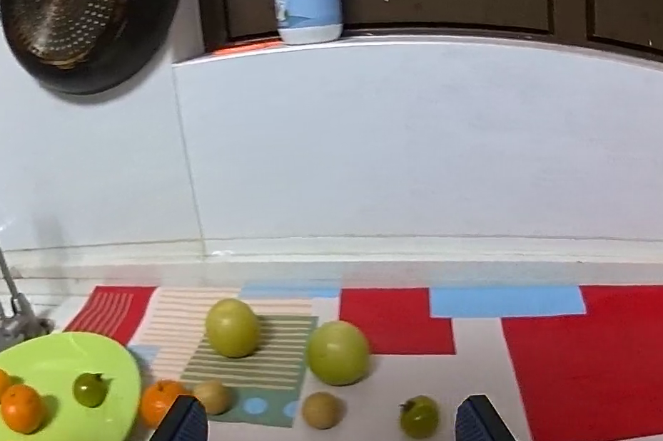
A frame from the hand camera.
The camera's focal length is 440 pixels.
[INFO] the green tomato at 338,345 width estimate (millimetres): 47
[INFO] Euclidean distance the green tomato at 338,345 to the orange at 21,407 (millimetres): 259
